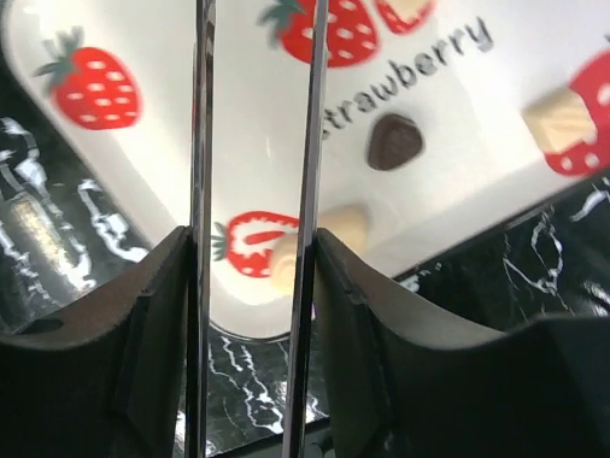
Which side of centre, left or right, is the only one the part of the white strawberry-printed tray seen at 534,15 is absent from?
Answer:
Left.
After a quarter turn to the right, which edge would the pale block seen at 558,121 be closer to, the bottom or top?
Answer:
Bottom.
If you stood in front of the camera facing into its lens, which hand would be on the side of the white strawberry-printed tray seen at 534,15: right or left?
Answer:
Left.
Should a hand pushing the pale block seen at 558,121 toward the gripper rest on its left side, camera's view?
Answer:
No.
